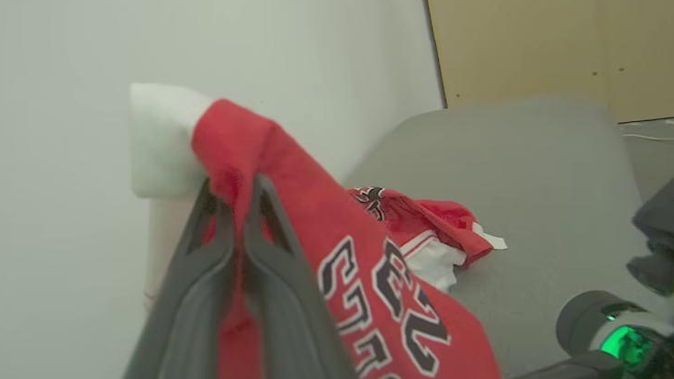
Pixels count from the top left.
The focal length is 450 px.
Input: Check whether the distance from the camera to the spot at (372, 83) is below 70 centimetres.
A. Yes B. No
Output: B. No
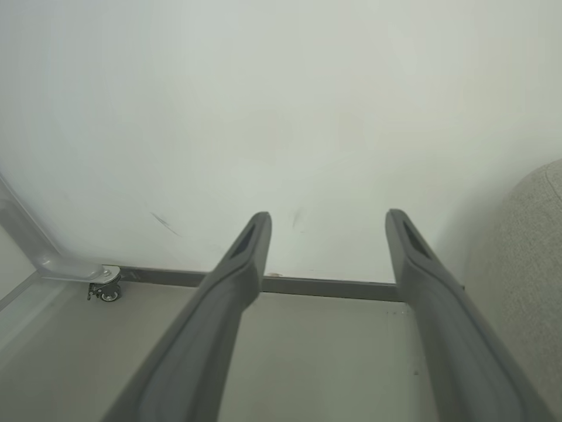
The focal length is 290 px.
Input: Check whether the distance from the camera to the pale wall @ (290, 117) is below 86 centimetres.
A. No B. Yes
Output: B. Yes
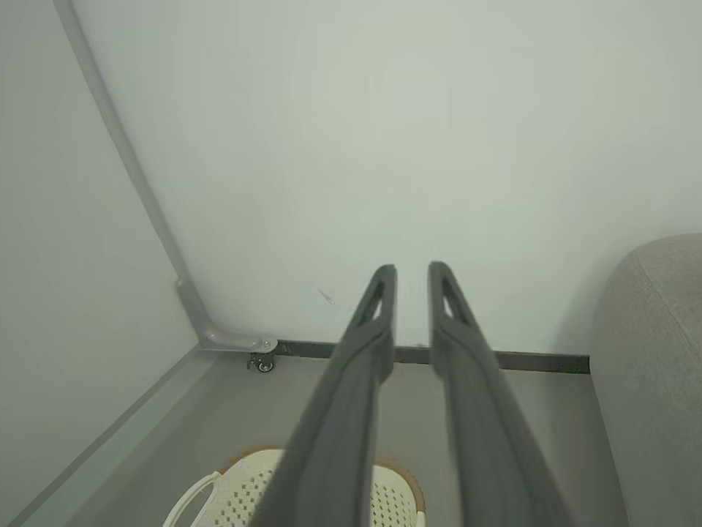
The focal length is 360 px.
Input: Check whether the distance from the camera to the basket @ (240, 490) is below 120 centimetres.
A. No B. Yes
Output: B. Yes
